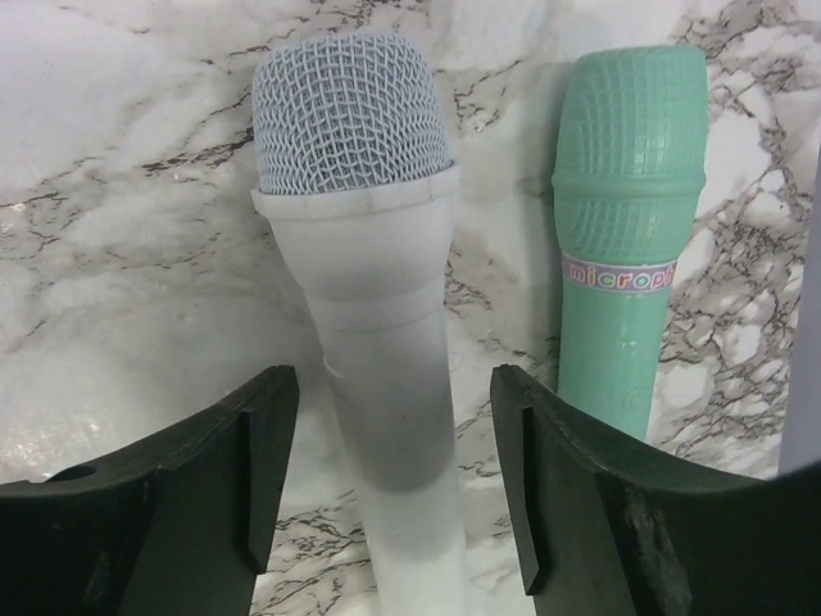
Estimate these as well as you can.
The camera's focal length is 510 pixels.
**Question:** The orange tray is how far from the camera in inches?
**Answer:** This photo doesn't show any orange tray.

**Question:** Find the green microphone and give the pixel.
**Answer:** [629, 257]

